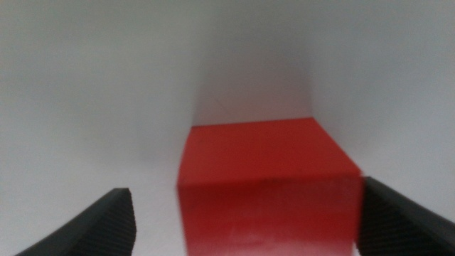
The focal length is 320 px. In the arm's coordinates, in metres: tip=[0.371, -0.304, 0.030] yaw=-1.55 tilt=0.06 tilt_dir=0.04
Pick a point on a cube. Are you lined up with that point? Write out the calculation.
Cube: at (266, 185)
Going straight down, the gripper lands at: (241, 206)
Gap right in the image ~ 0.007 m
Gap up in the image ~ 0.022 m
Image right, in the arm's axes = (cos(yaw), sin(yaw)) = (cos(-1.55), sin(-1.55)) = (0.021, -1.000)
Image up, in the arm's axes = (-sin(yaw), cos(yaw)) = (1.000, 0.021)
Move = gap right * image right + gap up * image up = 0.007 * (0.021, -1.000) + 0.022 * (1.000, 0.021) = (0.022, -0.007) m
New position = tip + move = (0.371, -0.304) + (0.022, -0.007) = (0.393, -0.311) m
Length of the move = sqrt(0.022**2 + (-0.007)**2) = 0.023 m
Lined up (within 0.02 m)? 0.023 >= 0.02, so no
